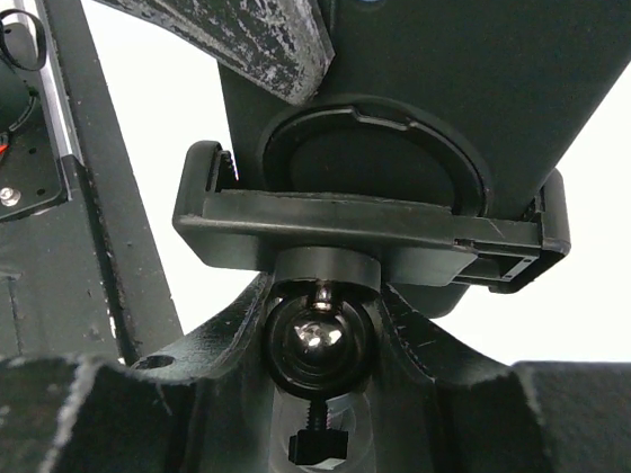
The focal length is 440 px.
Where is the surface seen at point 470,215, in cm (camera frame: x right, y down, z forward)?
(3.9, -0.5, 11.1)

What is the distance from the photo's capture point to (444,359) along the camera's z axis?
7.3cm

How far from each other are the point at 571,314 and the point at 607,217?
8.7 centimetres

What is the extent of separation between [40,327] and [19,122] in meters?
0.171

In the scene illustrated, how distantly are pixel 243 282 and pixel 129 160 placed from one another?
0.145 m

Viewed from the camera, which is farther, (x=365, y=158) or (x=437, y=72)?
(x=365, y=158)

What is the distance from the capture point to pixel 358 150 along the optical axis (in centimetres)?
10.3

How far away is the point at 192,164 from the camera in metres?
0.109

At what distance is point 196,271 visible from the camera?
0.322m

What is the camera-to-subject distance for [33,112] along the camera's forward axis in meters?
0.364

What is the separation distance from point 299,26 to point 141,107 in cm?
34.8

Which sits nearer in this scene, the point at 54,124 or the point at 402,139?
the point at 402,139

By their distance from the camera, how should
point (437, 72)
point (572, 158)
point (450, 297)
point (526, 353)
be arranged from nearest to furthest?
1. point (437, 72)
2. point (450, 297)
3. point (526, 353)
4. point (572, 158)

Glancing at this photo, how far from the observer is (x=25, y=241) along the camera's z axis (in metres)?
0.327

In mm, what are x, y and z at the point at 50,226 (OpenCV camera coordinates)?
(-198, -7, 331)

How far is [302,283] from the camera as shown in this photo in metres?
0.107

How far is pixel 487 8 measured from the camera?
68mm
